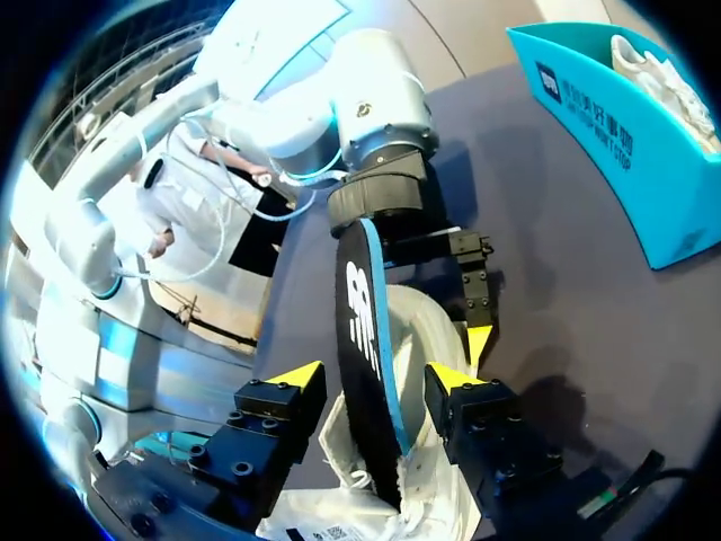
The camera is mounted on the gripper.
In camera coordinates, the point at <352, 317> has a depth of 0.133 m.
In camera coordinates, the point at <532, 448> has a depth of 0.044 m.
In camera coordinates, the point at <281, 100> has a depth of 0.209 m.
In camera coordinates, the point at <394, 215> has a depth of 0.137 m.
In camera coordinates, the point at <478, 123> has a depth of 0.321 m.
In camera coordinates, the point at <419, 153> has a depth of 0.163 m.
